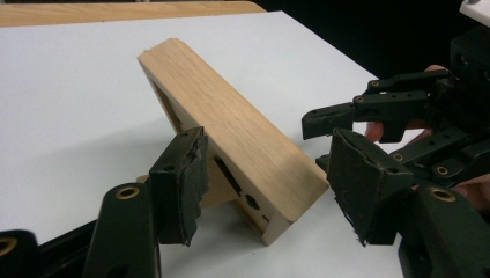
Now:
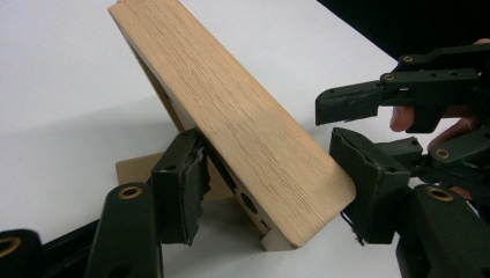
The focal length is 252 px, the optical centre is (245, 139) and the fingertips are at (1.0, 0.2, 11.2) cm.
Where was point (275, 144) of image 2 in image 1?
[271, 154]
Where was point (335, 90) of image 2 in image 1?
[317, 111]
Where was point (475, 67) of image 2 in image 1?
[425, 89]
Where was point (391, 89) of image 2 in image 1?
[361, 109]
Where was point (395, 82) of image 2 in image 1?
[365, 103]
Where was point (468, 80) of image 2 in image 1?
[420, 100]
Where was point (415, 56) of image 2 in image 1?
[380, 81]
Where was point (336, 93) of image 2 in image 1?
[318, 113]
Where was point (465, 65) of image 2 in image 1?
[418, 88]
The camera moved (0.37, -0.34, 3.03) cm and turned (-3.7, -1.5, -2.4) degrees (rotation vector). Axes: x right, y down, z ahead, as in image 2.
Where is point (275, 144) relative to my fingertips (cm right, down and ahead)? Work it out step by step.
Match in image 1: (271, 154)
Lens distortion: small, but the parallax is too slight for a reliable depth
Estimated depth: about 7.7 cm
Right of the camera = (x - centre x) * depth / focal length = (275 - 245) * 7.7 / 252 = 0.9 cm
Down from the camera = (y - centre y) * depth / focal length = (144 - 139) * 7.7 / 252 = 0.2 cm
Offset = (right, down, depth) - fingertips = (0.9, 0.2, 7.7) - (1.0, 0.2, 11.2) = (-0.1, 0.0, -3.5) cm
Between the fingers? maybe
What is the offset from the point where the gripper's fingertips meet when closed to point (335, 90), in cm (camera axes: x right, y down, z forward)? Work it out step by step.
Match in image 1: (317, 111)
Lens distortion: small
Without the rotation = (317, 111) rotated by (3.7, 1.5, 2.4) degrees = (326, 97)
Parallax in x = 326 - 335 = -9 px, too small to triangulate
Estimated depth: about 15.5 cm
Right of the camera = (x - centre x) * depth / focal length = (335 - 245) * 15.5 / 252 = 5.5 cm
Down from the camera = (y - centre y) * depth / focal length = (90 - 139) * 15.5 / 252 = -3.0 cm
Offset = (right, down, depth) - fingertips = (5.5, -3.0, 15.5) - (1.0, 0.2, 11.2) = (4.5, -3.2, 4.3) cm
Between the fingers? no
